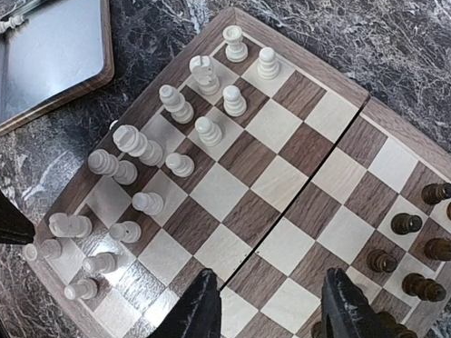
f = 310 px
The Euclidean distance from the gripper fingertips to the square wooden chessboard at [306, 181] is 12.1 cm.
The Euclidean distance from the gripper fingertips to the tray at [49, 61] is 32.5 cm.
